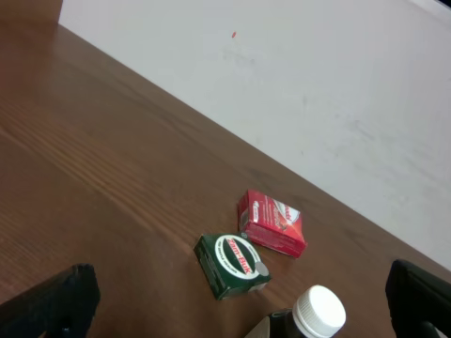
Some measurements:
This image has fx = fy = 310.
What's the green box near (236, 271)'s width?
Side to side, the width of the green box near (236, 271) is about 6.1 centimetres.

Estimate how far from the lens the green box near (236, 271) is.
The green box near (236, 271) lies at roughly 30.1 centimetres from the camera.

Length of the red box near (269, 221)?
The overall length of the red box near (269, 221) works out to 9.5 centimetres.

